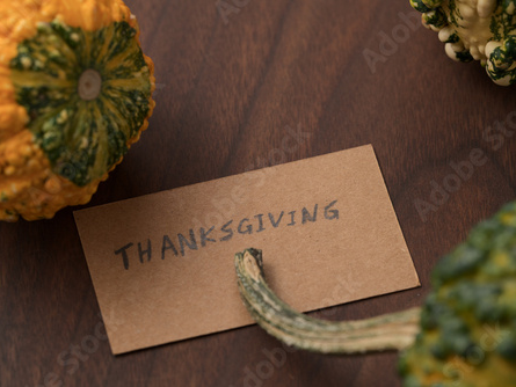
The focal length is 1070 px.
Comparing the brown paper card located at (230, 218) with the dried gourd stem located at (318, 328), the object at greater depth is the brown paper card.
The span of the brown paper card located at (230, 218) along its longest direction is 0.09 m.
